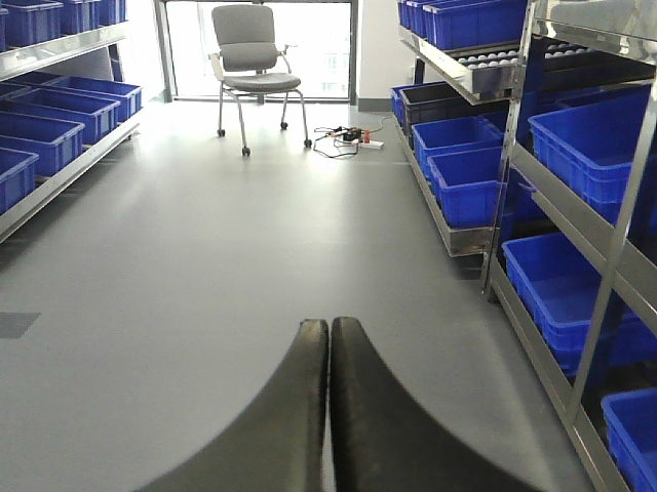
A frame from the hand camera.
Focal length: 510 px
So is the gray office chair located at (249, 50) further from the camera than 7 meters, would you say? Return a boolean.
False
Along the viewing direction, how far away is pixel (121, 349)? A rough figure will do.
1.6 meters.
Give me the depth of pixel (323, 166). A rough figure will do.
3.1 meters.
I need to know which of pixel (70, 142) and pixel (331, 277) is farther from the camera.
Pixel (70, 142).
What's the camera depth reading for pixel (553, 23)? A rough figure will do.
1.2 meters.
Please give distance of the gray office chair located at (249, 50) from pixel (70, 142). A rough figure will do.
1.5 meters.
